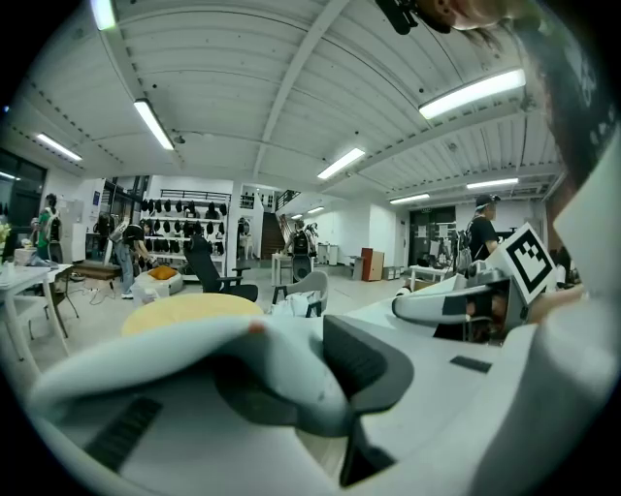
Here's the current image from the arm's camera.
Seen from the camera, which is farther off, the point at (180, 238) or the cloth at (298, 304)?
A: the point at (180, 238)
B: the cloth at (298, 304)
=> A
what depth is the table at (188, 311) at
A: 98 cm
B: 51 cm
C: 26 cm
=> B
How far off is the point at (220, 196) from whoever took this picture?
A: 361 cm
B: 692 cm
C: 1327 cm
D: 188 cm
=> B
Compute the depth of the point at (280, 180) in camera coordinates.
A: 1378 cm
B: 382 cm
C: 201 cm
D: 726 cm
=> B
